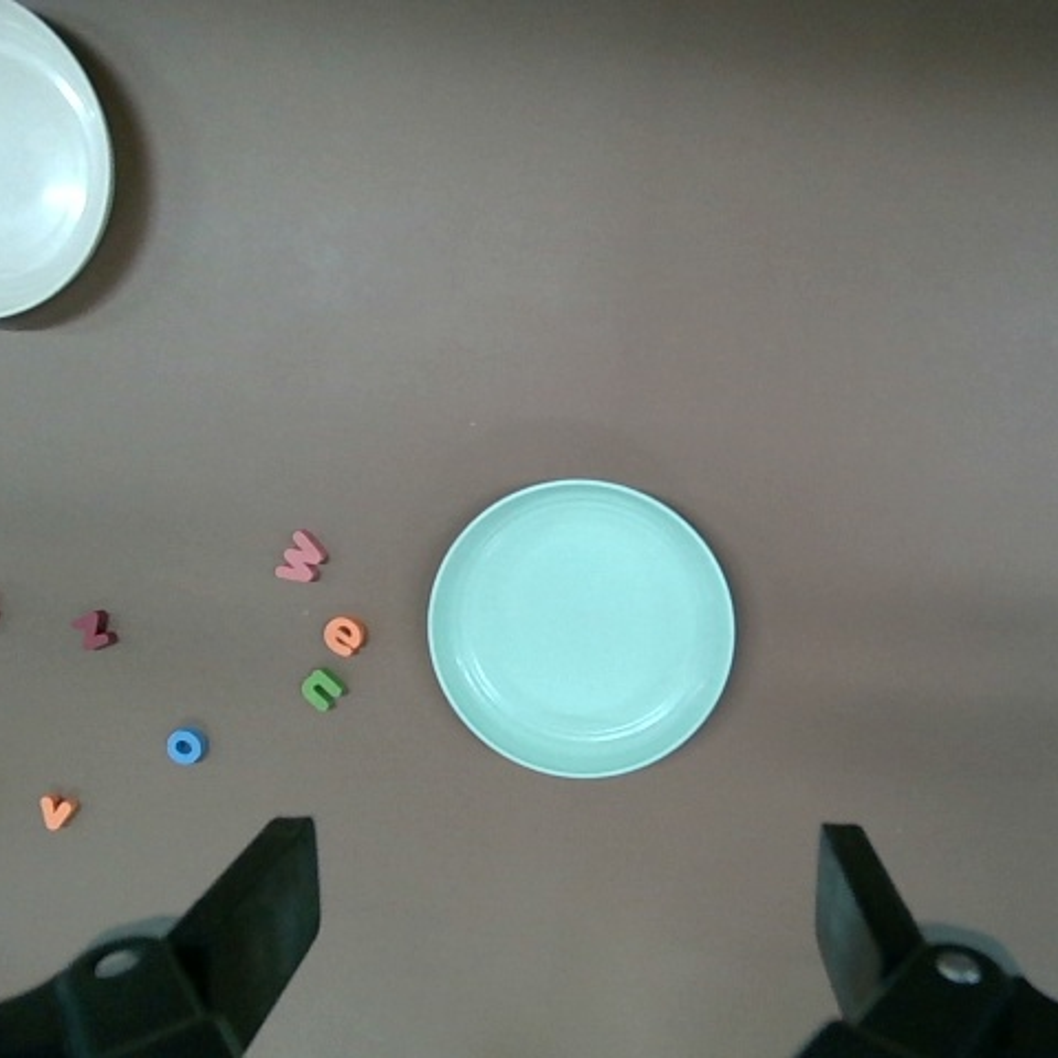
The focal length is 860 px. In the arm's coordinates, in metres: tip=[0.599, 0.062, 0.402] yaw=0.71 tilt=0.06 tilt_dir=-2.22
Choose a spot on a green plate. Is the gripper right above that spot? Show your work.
Green plate: pixel (585, 629)
Spot straight below the gripper: (647, 545)
Error right in the picture ≈ -0.042 m
Error up in the picture ≈ -0.057 m
Picture right, in the arm's axes = (cos(yaw), sin(yaw)) = (cos(0.71), sin(0.71)) = (0.758, 0.652)
Picture up, in the arm's axes = (-sin(yaw), cos(yaw)) = (-0.652, 0.758)
Move = error right * picture right + error up * picture up = -0.042 * (0.758, 0.652) + (-0.057) * (-0.652, 0.758) = (0.005, -0.071) m
New position = tip + move = (0.599, 0.062) + (0.005, -0.071) = (0.604, -0.009) m
Length of the move = sqrt(0.005^2 + (-0.071)^2) = 0.071 m
Lined up (within 0.02 m)? 0.071 >= 0.02, so no
